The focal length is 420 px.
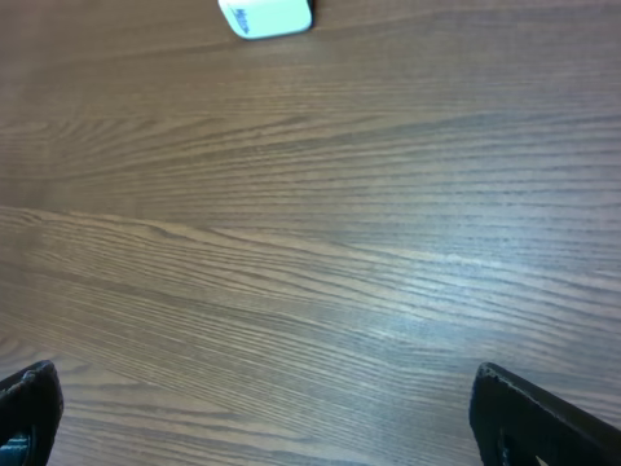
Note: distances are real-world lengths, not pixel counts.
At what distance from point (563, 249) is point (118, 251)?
414mm

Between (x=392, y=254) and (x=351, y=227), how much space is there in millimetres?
43

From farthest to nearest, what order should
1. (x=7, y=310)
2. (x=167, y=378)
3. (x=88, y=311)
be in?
(x=7, y=310) > (x=88, y=311) > (x=167, y=378)

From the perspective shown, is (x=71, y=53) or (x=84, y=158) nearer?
(x=84, y=158)

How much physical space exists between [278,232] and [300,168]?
6.4cm

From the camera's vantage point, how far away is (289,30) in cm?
43.0

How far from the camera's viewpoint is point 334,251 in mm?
372

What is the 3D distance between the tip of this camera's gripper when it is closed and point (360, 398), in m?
0.269

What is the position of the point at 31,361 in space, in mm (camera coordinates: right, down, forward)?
(-323, 150, 452)

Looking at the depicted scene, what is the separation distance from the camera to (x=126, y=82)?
0.500m

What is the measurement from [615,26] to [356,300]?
290 mm

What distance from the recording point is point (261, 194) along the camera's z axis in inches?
16.00

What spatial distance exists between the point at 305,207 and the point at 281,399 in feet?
0.557

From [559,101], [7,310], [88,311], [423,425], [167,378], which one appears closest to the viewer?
[423,425]

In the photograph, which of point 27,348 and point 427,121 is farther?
point 27,348

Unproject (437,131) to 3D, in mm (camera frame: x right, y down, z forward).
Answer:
(107, -86, 368)

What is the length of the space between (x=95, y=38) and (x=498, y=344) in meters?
0.593

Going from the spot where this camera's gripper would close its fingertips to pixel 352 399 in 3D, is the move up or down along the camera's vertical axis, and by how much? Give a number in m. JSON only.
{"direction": "down", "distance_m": 0.099}

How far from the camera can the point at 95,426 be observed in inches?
16.08

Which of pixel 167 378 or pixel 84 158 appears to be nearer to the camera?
pixel 167 378

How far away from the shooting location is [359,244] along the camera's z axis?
368 millimetres

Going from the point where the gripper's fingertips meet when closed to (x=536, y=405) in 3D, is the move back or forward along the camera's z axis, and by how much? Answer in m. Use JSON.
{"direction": "back", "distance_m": 0.017}

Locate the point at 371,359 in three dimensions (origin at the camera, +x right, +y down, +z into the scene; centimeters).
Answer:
(4.8, 10.1, 34.4)

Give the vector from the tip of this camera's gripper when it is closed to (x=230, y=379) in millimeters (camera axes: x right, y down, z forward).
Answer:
(-62, 99, 281)

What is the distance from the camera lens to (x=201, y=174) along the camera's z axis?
43.4 centimetres

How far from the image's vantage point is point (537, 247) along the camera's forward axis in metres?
0.327

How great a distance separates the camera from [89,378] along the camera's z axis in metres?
0.423
